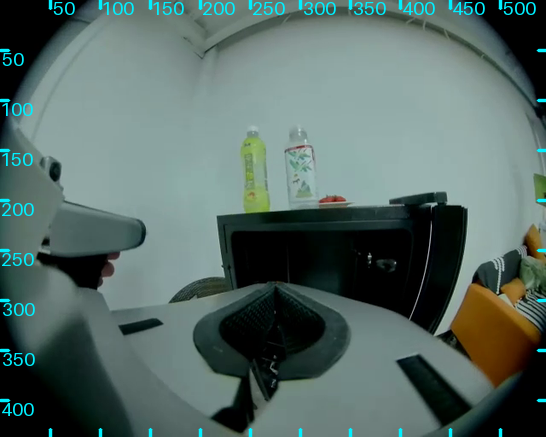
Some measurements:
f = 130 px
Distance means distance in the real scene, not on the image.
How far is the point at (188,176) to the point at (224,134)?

Straight line: 362 mm.

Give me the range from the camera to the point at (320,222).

182 mm from the camera.

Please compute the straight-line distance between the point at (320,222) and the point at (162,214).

Around 829 mm, point to point.

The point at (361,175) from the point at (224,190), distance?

approx 702 mm

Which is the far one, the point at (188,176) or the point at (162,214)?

The point at (188,176), it's more distant.

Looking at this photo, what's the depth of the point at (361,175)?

Close to 475 mm.

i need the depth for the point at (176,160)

Somewhere near 661 mm.

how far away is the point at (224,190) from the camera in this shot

Depth: 715 mm.

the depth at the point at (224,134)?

It's 685 mm away.

